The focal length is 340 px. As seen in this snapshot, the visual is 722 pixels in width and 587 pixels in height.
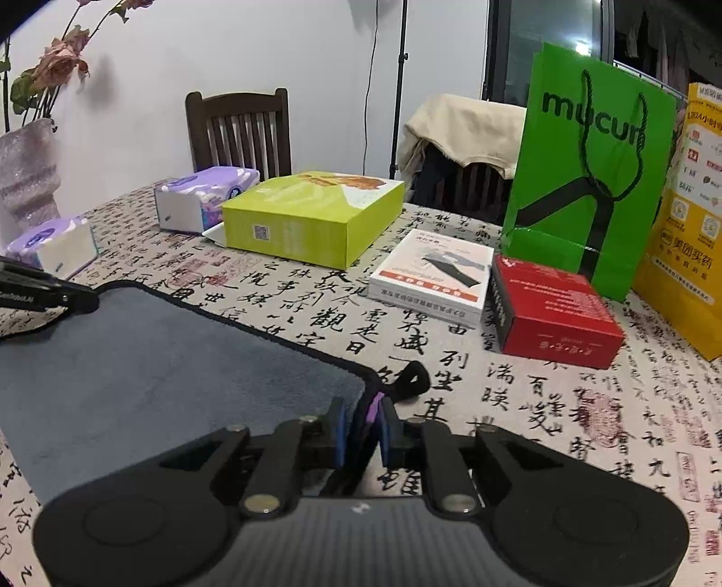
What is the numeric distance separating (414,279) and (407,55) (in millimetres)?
1573

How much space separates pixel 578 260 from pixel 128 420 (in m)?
0.453

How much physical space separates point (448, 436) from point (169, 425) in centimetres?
15.9

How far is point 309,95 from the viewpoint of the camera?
1.129 meters

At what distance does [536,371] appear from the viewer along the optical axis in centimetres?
22.9

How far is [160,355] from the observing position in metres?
0.209

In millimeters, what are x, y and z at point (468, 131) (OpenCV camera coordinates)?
(378, -692, 1011)

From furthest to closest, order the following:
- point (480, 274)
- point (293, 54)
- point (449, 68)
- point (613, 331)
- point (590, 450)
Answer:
point (449, 68) > point (293, 54) > point (480, 274) > point (613, 331) > point (590, 450)

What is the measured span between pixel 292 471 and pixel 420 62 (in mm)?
1805

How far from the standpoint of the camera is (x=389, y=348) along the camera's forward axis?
0.243 meters

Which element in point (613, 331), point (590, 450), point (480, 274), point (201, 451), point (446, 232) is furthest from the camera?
point (446, 232)

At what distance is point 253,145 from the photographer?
0.954m

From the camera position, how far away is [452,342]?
0.252m

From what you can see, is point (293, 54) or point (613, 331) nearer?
point (613, 331)

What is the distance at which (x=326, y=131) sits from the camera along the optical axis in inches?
51.20

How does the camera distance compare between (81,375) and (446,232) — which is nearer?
(81,375)

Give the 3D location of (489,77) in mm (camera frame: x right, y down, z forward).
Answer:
(673, -1309, 1323)

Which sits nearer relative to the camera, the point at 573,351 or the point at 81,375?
the point at 81,375

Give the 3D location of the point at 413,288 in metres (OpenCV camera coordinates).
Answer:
(0.041, -0.030, 0.273)

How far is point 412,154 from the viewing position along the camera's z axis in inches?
43.52

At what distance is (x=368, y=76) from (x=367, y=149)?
1.382ft

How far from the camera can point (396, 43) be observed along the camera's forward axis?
46.28 inches

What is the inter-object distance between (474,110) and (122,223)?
112.7 cm
